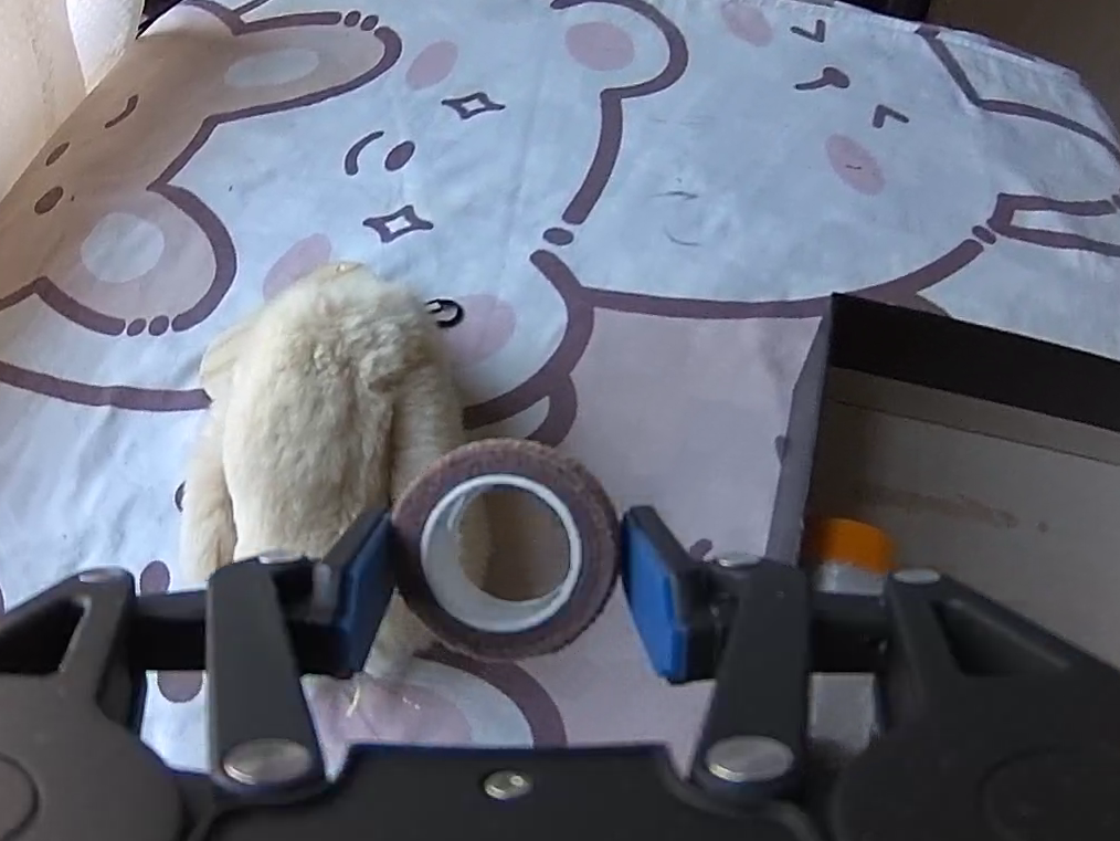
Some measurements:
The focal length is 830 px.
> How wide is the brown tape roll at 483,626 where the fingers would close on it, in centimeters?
About 3.6 centimeters.
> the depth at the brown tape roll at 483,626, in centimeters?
I'd estimate 12.9 centimeters.
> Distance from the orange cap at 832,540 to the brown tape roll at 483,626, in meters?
Around 0.178 meters, point to point.
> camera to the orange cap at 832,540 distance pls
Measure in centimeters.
I'd say 26.3 centimeters.
